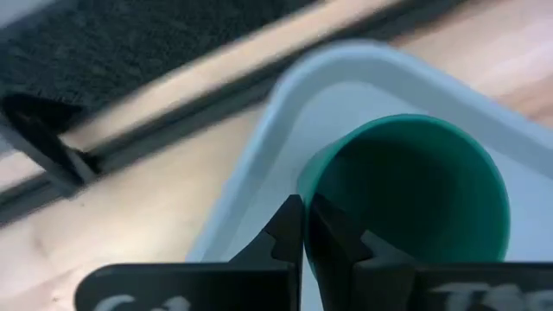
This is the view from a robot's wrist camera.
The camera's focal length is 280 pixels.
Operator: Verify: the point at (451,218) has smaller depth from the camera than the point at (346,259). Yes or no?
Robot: No
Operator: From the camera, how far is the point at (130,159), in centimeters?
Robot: 19.6 cm
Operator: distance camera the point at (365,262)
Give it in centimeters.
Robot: 5.8 cm
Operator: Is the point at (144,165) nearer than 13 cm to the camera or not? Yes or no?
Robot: No
